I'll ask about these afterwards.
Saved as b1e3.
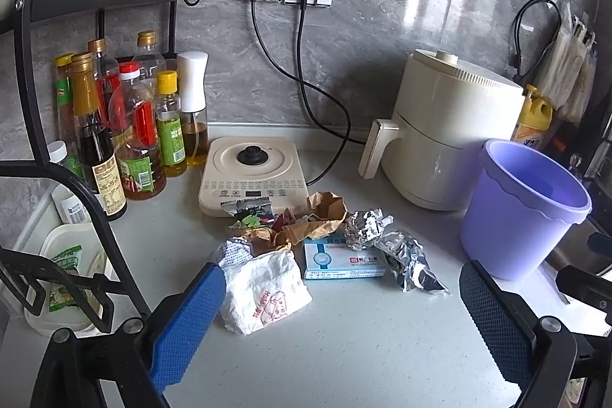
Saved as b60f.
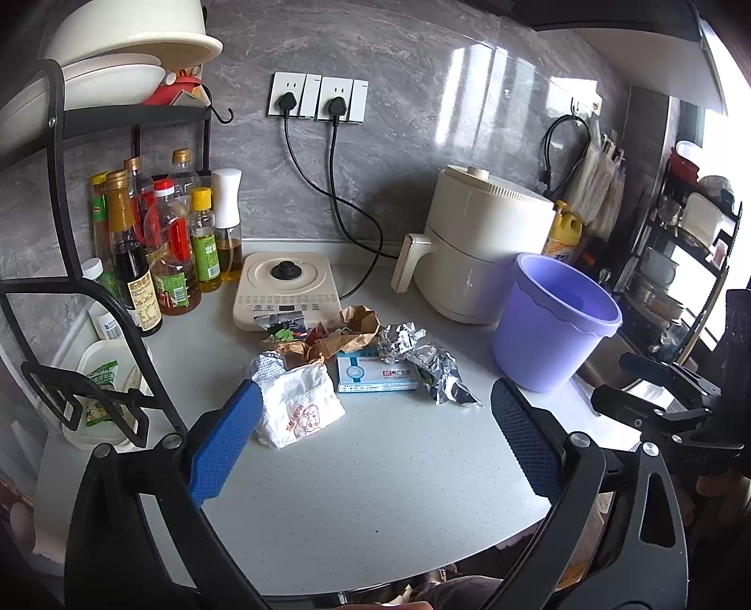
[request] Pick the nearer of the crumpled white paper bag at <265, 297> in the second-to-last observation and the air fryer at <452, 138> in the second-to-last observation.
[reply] the crumpled white paper bag
